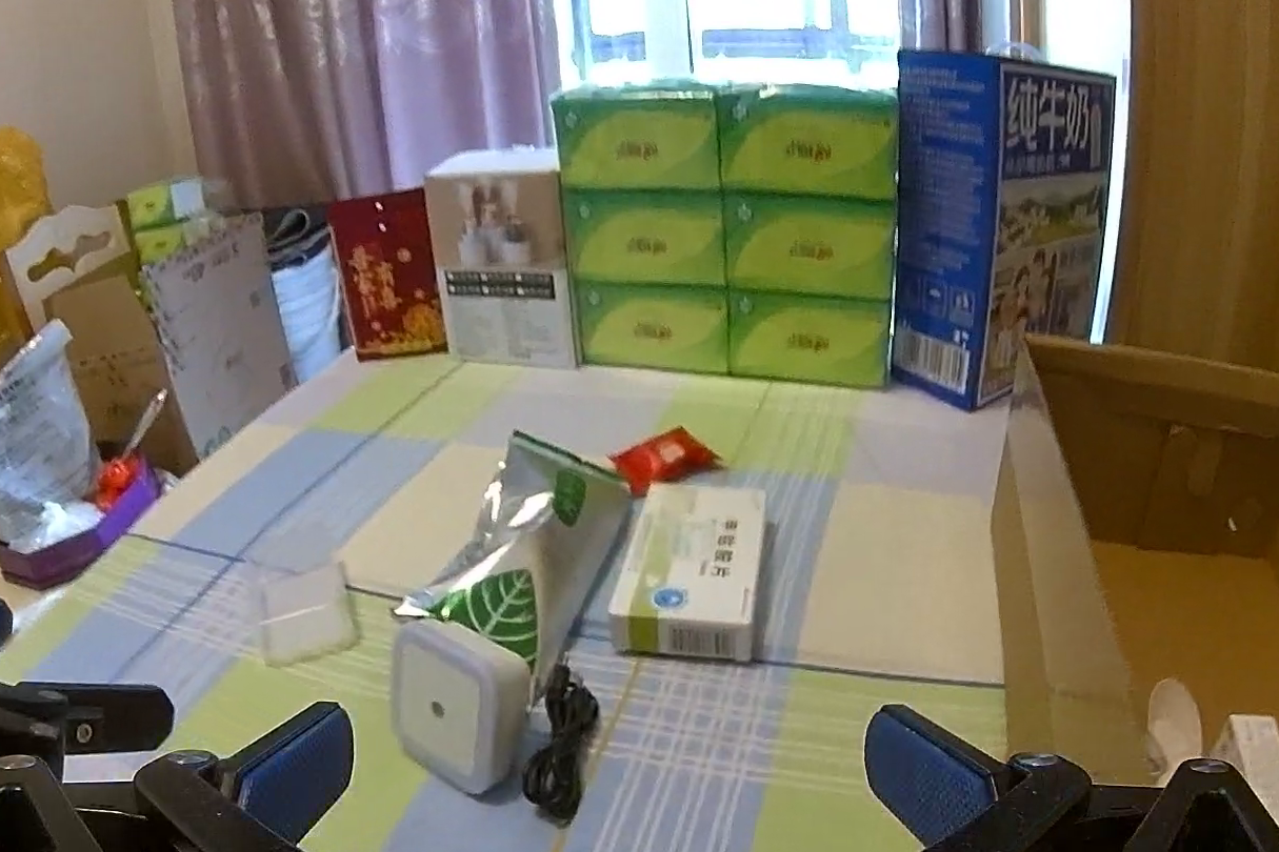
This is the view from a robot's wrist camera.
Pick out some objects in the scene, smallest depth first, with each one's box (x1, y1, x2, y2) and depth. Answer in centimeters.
- black coiled cable: [522, 662, 599, 824]; 32.0 cm
- cardboard box: [609, 485, 765, 663]; 40.2 cm
- silver green foil bag: [395, 432, 633, 684]; 42.4 cm
- blue milk carton box: [894, 50, 1115, 409]; 47.3 cm
- green tissue pack: [717, 85, 898, 201]; 51.5 cm
- red snack packet: [611, 427, 721, 498]; 52.5 cm
- green tissue pack: [552, 80, 719, 190]; 55.0 cm
- cardboard box: [723, 192, 895, 301]; 57.6 cm
- cardboard box: [730, 291, 891, 388]; 60.6 cm
- cardboard box: [564, 190, 725, 287]; 61.0 cm
- cardboard box: [424, 147, 577, 368]; 64.4 cm
- cardboard box: [575, 283, 728, 373]; 65.1 cm
- cardboard box: [327, 188, 447, 360]; 67.9 cm
- cardboard box: [47, 217, 294, 474]; 124.6 cm

